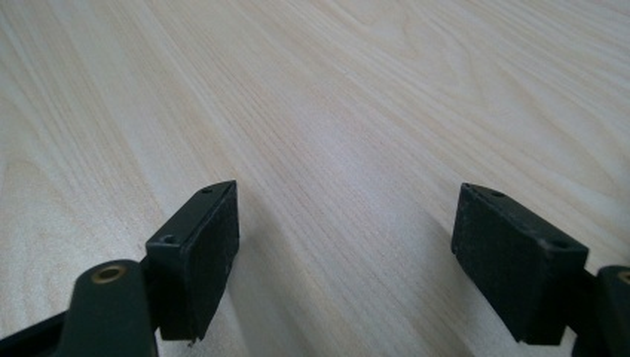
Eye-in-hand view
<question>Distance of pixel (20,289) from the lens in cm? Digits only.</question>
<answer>10.0</answer>
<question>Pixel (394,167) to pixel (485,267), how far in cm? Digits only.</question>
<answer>5.2</answer>
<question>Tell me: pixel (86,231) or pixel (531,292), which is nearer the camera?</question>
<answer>pixel (531,292)</answer>
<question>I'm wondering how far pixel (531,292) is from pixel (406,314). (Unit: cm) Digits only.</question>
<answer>4.0</answer>
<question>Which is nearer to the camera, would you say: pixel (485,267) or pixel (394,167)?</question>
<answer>pixel (485,267)</answer>
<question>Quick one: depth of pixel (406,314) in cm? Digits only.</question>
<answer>9.6</answer>
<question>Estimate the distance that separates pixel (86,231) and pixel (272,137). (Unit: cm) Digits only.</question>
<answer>7.3</answer>
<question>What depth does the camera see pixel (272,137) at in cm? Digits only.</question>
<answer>12.8</answer>
